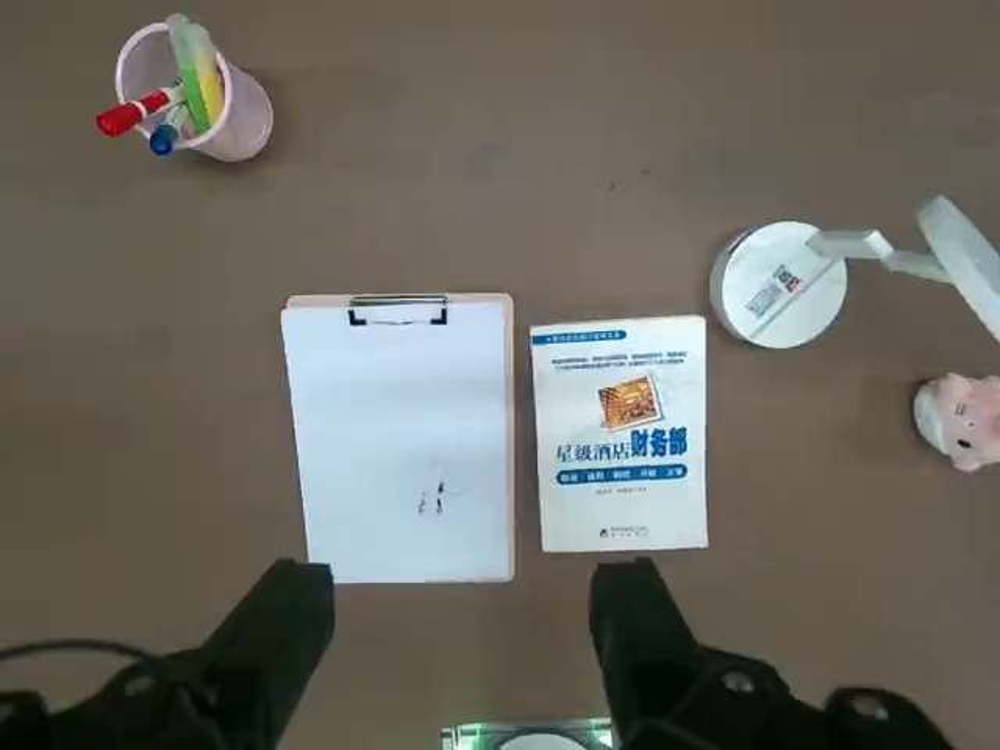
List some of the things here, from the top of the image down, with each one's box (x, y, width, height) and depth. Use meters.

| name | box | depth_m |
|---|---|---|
| red marker | [95, 86, 89, 52] | 0.441 |
| blue marker | [148, 103, 41, 53] | 0.440 |
| white desk lamp | [711, 197, 289, 151] | 0.558 |
| clipboard with white paper | [281, 294, 233, 289] | 0.610 |
| white book | [531, 316, 177, 236] | 0.601 |
| pink pig figurine | [912, 373, 88, 99] | 0.554 |

